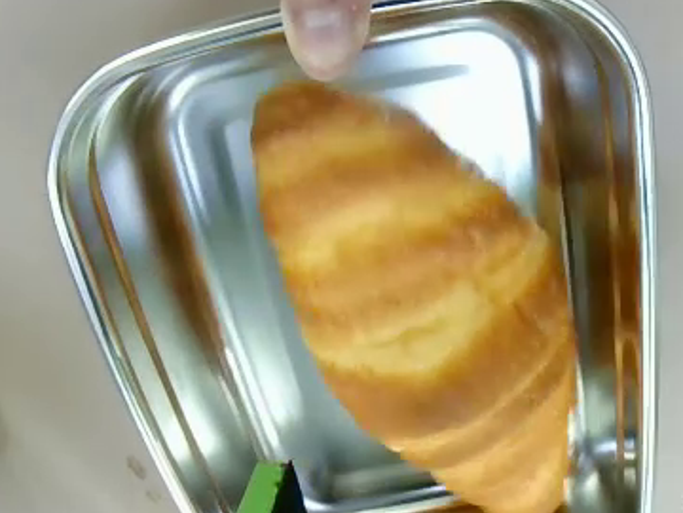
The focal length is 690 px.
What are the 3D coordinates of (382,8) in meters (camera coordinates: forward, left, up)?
(0.128, -0.007, 0.048)

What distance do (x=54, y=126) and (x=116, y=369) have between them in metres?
0.08

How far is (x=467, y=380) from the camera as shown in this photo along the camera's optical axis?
0.16 m

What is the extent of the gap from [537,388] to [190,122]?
0.12 metres

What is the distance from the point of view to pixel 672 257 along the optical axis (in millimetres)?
202

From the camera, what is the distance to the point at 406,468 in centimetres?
23.5

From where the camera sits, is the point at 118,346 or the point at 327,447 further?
the point at 327,447

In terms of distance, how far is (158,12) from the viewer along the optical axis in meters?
0.18

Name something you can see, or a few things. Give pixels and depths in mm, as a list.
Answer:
- bread [412, 323]: 160 mm
- container [608, 107]: 144 mm

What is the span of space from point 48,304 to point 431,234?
13.3cm

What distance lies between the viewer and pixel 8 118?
18.9 cm

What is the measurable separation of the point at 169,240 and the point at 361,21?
3.72 inches

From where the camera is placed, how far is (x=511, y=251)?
15.9cm

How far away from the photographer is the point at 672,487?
242 mm

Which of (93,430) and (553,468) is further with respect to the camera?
(93,430)

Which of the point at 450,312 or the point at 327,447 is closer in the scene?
the point at 450,312

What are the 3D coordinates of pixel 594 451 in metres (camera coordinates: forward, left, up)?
(0.215, -0.084, -0.066)

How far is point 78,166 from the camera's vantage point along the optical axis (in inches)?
5.62
